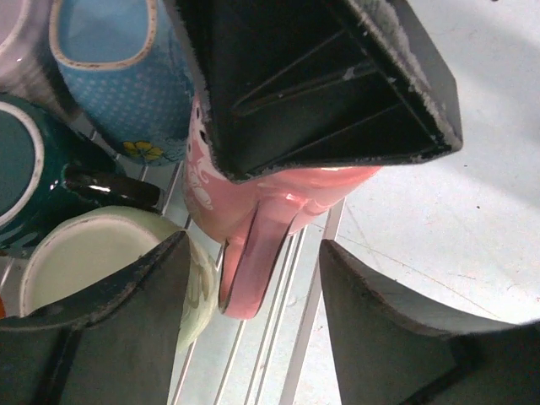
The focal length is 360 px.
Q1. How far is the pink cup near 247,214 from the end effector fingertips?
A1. 1.4 centimeters

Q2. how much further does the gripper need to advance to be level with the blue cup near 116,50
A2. 8.0 centimeters

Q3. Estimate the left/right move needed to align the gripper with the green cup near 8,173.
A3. 11.9 centimeters to the left

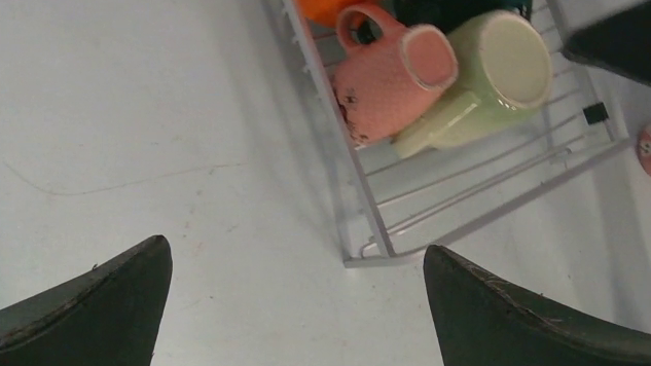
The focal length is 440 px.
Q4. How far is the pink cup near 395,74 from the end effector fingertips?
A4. 17.5 centimeters

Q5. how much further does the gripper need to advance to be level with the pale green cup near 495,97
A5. 16.5 centimeters

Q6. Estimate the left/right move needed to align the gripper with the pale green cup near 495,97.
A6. 13.6 centimeters to the right

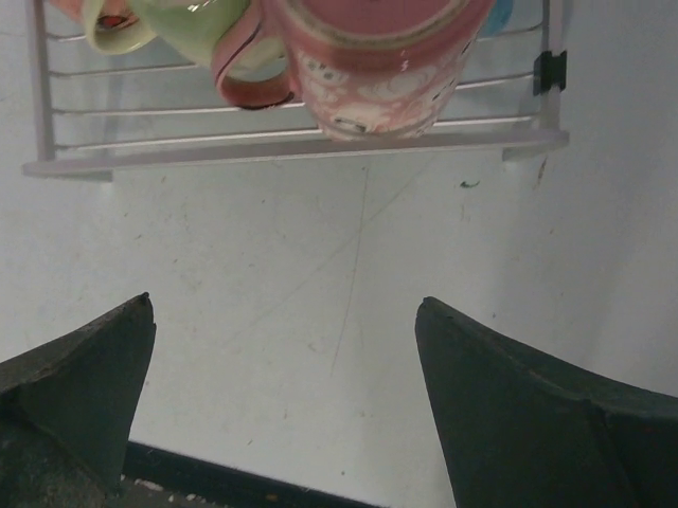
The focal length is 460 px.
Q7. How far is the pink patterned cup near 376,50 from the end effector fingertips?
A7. 9.2 centimeters

